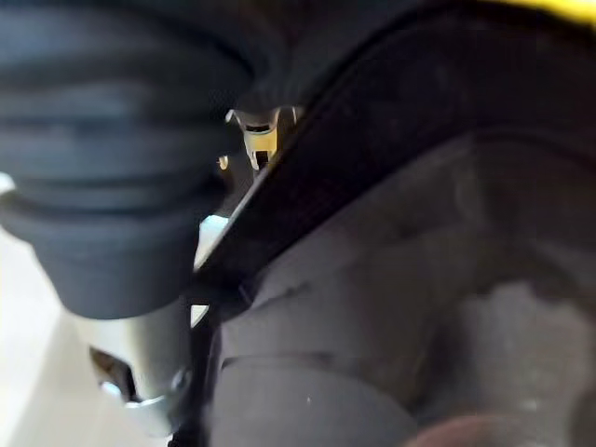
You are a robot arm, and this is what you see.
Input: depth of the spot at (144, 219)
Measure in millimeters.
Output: Looks like 66 mm.
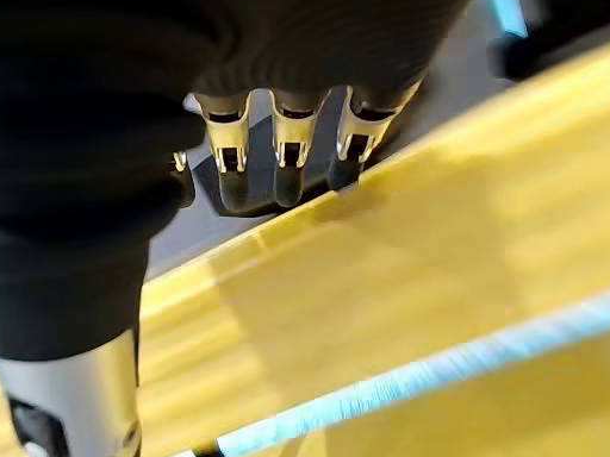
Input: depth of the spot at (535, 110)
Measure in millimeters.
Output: Looks like 124 mm.
